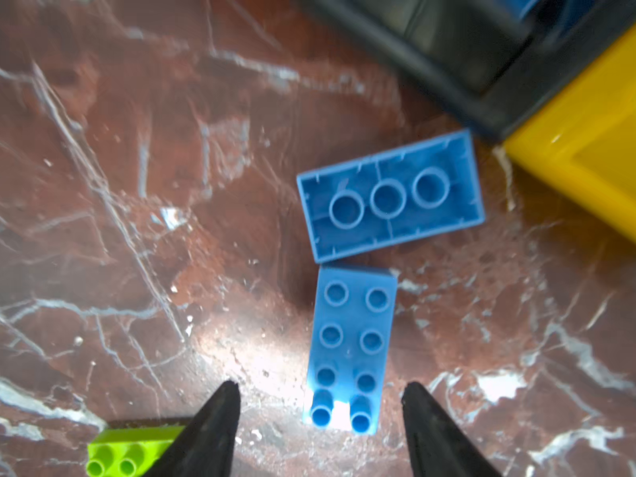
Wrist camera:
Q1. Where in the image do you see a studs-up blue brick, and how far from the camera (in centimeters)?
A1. (x=352, y=347), 10.9 centimetres

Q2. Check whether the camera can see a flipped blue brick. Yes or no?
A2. Yes.

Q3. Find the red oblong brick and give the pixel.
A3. I can't see the red oblong brick here.

